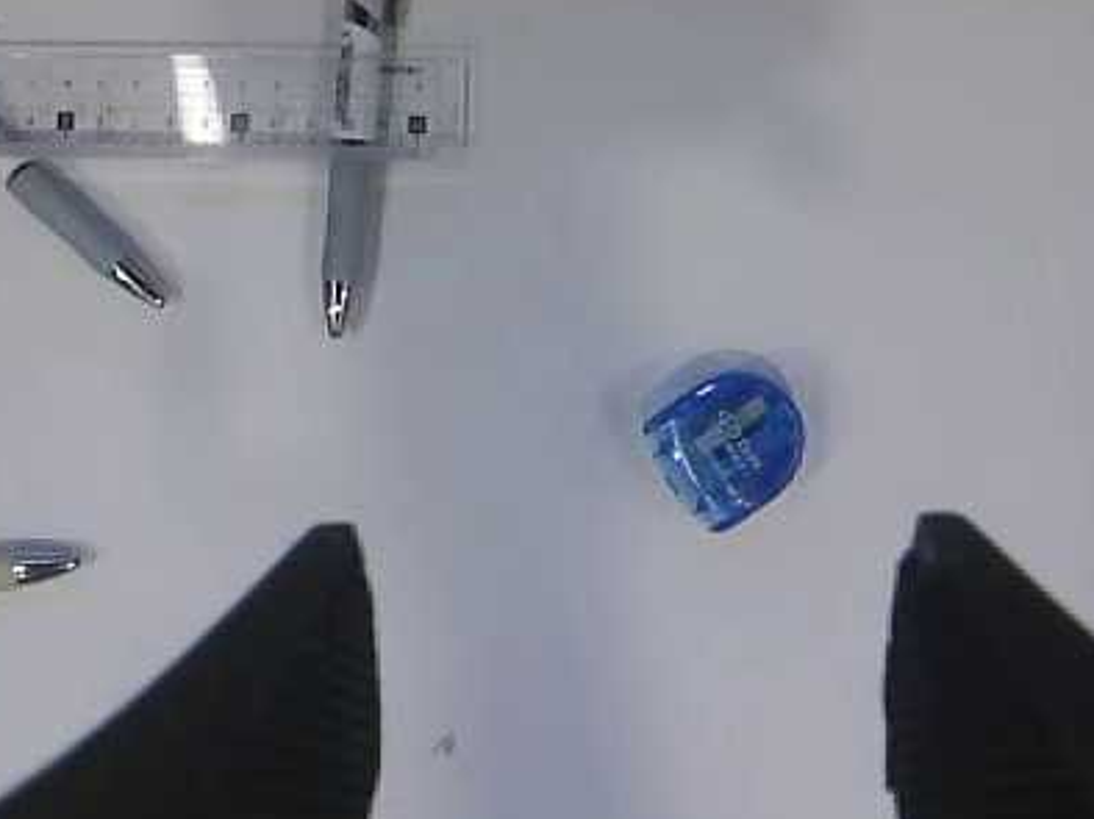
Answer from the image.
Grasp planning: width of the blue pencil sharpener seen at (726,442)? 4.0 centimeters
